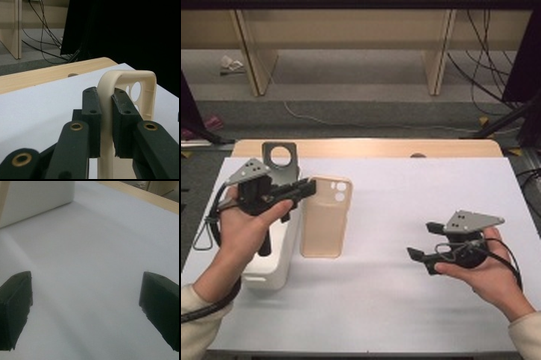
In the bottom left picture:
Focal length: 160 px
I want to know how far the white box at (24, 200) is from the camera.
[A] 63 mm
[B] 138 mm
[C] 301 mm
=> C
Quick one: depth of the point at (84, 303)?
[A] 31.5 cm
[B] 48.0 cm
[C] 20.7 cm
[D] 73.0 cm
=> C
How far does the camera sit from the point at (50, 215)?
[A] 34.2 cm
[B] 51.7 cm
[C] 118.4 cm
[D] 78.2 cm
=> A
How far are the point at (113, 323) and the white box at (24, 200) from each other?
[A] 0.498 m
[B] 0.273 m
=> B
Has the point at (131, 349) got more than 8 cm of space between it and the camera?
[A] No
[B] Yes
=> B
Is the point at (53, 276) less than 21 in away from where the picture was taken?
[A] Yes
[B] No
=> A
